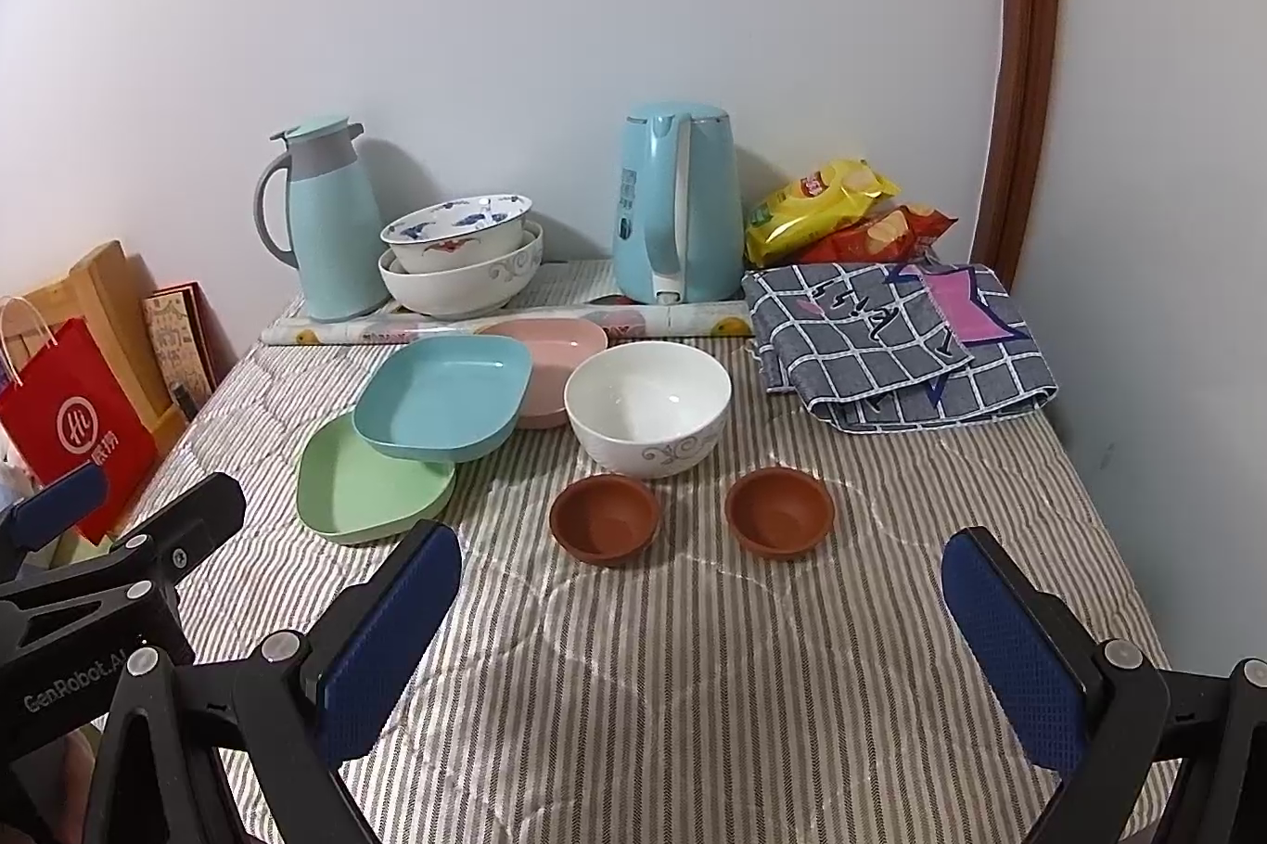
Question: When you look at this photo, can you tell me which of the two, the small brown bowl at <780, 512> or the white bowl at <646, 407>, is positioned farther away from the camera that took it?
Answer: the white bowl

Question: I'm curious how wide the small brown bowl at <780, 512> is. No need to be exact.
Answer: 3 inches

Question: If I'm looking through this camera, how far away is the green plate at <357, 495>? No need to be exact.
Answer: 15 inches

